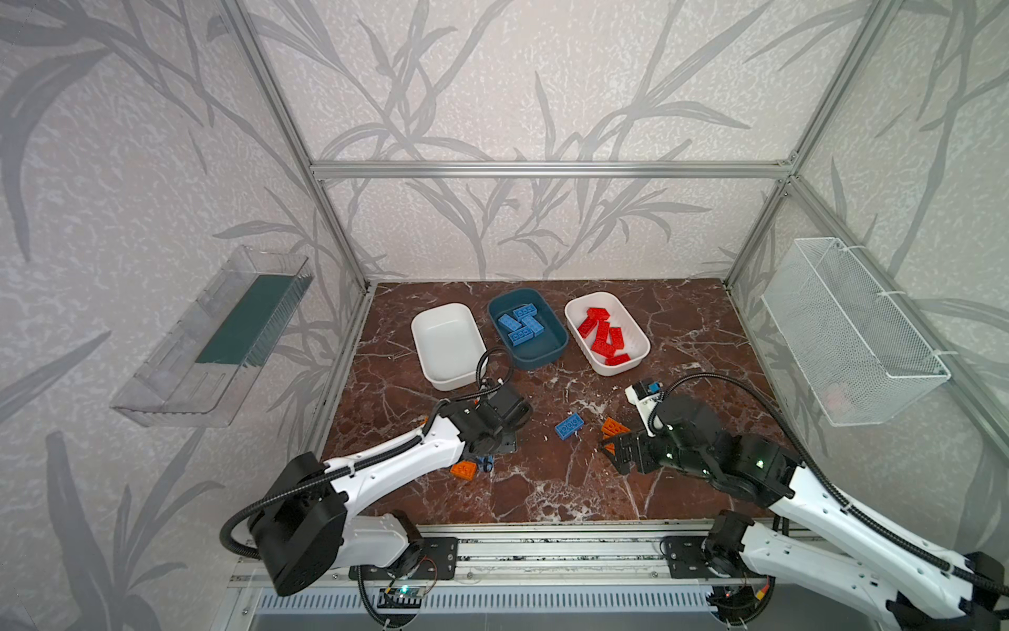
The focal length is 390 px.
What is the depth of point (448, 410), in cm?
59.0
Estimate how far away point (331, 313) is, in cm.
111.1
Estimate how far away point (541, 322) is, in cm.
110.3
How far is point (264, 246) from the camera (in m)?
0.831
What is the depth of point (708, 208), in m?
1.080
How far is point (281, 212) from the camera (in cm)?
88.6
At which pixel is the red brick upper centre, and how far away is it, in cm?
(593, 315), 109.6 cm
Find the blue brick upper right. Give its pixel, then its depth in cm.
(506, 319), 110.6 cm
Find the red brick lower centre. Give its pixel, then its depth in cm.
(600, 345), 105.5 cm
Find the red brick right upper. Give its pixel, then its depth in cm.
(617, 339), 107.0 cm
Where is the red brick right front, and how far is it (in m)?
(587, 326), 1.095 m
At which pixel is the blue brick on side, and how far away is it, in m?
(528, 309), 1.128 m
